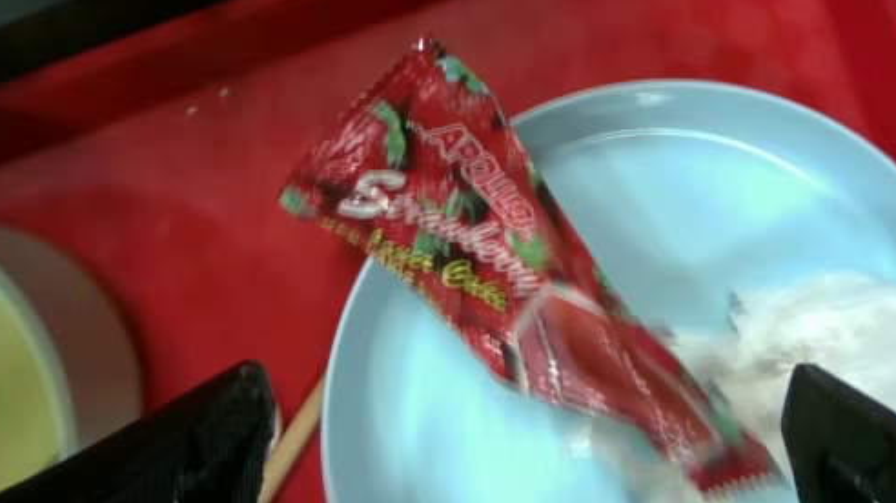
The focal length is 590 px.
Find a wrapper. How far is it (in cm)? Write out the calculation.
Position in the image: (421, 184)
Opposite edges: (347, 112), (769, 459)
Span in pixels = sqrt((769 - 347)**2 + (459 - 112)**2) = 546 px
Actual span ~ 13.3 cm
Distance = focal length * actual span / span in pixels = 590 * 13.3 / 546 = 14.4 cm
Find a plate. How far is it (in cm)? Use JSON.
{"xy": [725, 194], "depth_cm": 16.8}
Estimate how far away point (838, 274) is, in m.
0.170
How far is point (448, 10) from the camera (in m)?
0.175
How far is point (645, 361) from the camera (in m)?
0.142
